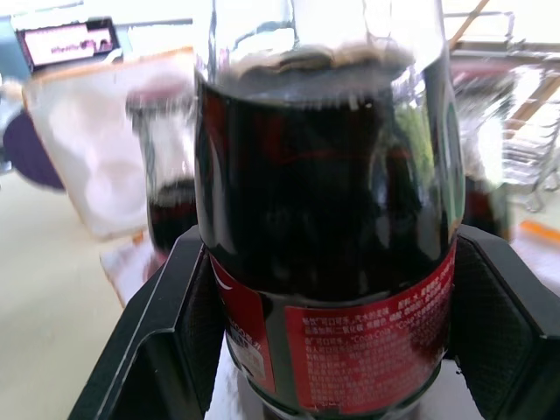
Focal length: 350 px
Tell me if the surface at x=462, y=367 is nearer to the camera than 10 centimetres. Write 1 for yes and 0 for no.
1
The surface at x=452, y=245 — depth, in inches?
~2.5 inches
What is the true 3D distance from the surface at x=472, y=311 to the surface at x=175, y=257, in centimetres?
~6.0 centimetres
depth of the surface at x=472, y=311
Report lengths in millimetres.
~67 millimetres
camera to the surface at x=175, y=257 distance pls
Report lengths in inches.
~2.7 inches
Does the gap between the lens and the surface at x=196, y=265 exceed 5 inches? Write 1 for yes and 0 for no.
0
